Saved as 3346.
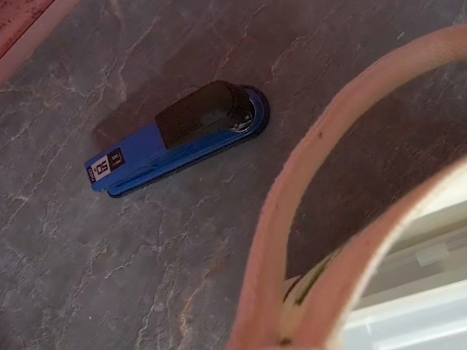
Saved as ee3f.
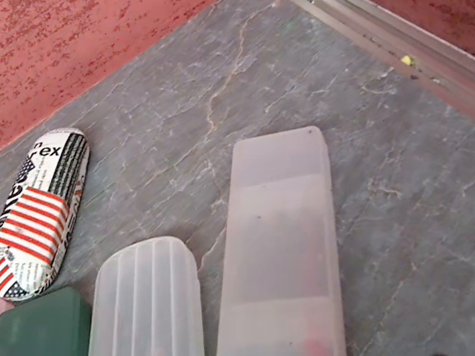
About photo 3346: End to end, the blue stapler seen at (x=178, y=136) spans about 155 mm.
